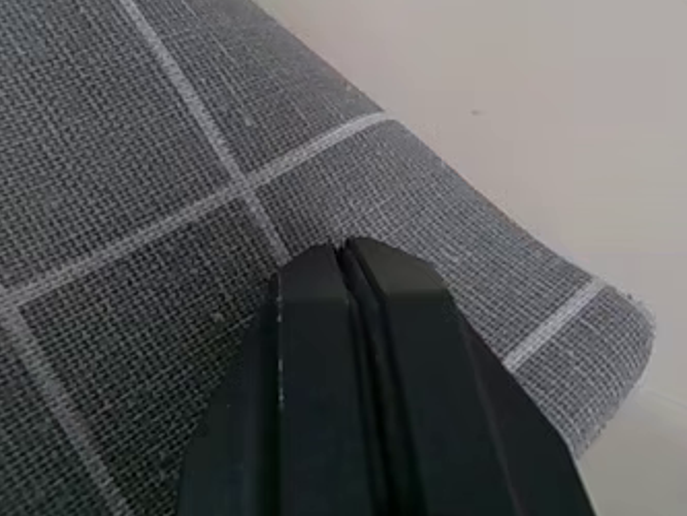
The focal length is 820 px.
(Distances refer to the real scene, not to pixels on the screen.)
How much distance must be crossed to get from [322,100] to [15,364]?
5.7 centimetres

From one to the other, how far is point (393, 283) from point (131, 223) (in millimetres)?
32

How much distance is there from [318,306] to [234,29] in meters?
0.056

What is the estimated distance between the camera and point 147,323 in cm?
8.7

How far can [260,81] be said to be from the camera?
0.367ft

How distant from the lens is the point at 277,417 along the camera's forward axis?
0.211 ft

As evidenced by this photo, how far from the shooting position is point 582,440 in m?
0.105

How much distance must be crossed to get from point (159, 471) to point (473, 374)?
0.034m

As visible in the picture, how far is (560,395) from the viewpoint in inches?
4.11

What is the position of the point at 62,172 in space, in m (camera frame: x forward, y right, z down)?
(0.092, -0.033, -0.010)

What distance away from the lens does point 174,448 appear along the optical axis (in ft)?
0.274

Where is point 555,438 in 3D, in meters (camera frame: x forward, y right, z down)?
(0.069, 0.018, 0.015)

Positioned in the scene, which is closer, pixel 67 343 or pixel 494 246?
pixel 67 343

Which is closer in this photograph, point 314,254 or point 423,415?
point 423,415

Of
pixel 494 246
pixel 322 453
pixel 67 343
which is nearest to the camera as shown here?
pixel 322 453

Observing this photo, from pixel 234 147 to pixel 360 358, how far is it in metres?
0.043

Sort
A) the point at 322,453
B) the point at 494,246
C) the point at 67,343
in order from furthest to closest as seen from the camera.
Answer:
the point at 494,246, the point at 67,343, the point at 322,453

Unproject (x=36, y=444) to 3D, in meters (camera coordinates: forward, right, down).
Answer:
(0.078, -0.030, 0.018)

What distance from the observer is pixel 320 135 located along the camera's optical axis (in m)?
0.111

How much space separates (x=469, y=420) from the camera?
0.065 meters

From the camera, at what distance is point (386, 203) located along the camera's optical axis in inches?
4.36
